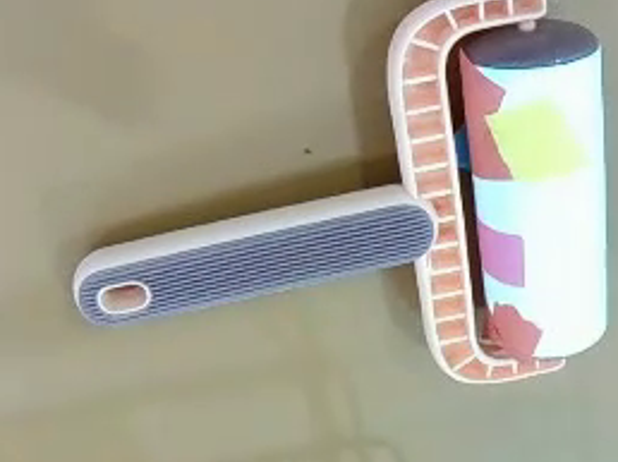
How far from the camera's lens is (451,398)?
331mm

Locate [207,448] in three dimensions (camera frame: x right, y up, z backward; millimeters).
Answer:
(-40, -81, -321)

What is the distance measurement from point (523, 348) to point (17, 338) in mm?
171

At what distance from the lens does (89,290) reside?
26.7 centimetres

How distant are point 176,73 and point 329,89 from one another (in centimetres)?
4.7

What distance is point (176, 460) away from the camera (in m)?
0.321

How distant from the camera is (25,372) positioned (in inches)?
11.53

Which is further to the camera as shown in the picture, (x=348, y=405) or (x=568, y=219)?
(x=348, y=405)

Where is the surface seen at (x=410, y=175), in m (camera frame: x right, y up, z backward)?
(0.031, 0.017, -0.263)

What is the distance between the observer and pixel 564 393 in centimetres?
33.9

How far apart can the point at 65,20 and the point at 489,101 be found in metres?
0.124

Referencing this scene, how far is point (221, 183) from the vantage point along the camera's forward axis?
275mm

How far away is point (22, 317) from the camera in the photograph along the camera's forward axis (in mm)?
283

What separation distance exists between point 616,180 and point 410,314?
3.50 inches

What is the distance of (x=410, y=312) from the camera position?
1.012ft

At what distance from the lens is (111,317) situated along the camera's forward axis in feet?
0.893

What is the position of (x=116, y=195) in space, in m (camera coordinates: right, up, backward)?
(-0.061, 0.012, -0.271)

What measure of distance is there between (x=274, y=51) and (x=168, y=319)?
0.097 metres

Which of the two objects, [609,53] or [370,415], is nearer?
[609,53]

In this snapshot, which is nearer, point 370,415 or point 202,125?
point 202,125

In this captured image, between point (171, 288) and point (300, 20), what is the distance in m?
0.090
